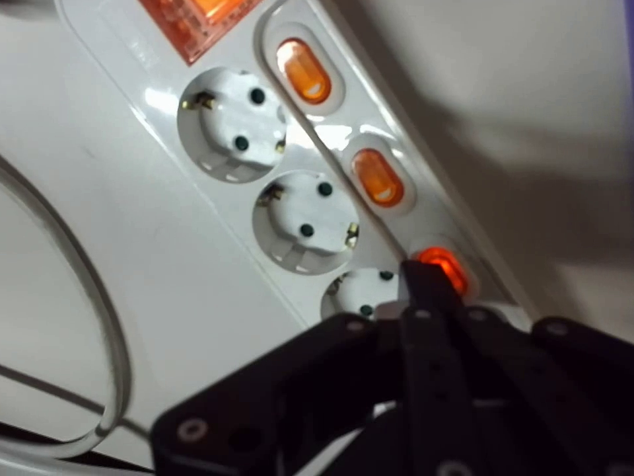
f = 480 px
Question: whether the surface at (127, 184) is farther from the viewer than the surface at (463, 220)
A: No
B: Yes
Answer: B

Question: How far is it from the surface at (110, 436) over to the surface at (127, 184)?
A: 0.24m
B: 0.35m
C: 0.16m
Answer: C

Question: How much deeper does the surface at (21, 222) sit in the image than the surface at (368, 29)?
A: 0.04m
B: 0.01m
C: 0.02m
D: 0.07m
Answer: D

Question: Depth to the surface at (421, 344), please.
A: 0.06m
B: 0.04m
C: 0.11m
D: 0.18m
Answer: C

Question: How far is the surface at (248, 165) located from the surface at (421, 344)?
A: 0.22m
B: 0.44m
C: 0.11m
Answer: C

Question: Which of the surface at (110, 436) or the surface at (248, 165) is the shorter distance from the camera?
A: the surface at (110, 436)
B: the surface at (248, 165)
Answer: B

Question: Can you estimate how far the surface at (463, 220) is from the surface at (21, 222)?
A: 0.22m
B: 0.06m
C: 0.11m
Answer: A

